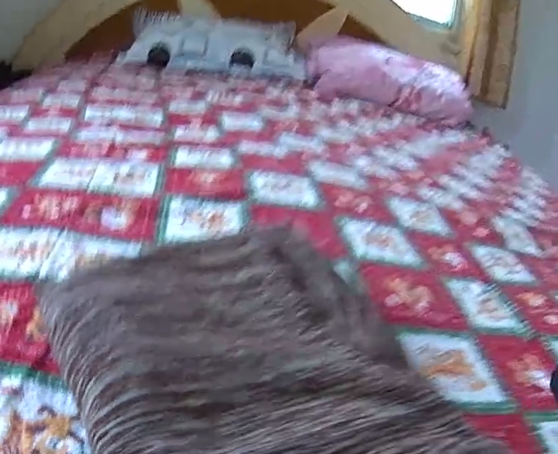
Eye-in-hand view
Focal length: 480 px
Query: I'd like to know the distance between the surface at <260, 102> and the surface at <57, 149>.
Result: Best guess: 64.3 cm.
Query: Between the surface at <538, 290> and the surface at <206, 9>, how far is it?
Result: About 162.0 cm.
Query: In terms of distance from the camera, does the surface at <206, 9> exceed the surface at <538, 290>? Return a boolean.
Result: true
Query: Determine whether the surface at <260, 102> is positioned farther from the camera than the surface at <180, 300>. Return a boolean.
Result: true
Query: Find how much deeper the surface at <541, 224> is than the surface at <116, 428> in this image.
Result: 63.0 cm.
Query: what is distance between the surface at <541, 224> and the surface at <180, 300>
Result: Best guess: 78.5 cm.
